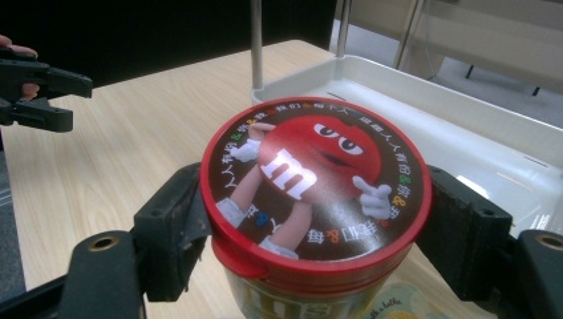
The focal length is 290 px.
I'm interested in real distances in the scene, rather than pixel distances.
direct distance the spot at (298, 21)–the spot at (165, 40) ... 67.1 centimeters
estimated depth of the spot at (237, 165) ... 8.4 centimeters
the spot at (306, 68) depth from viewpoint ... 40.7 centimeters
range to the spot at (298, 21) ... 128.9 centimeters
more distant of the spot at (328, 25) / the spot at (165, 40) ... the spot at (328, 25)
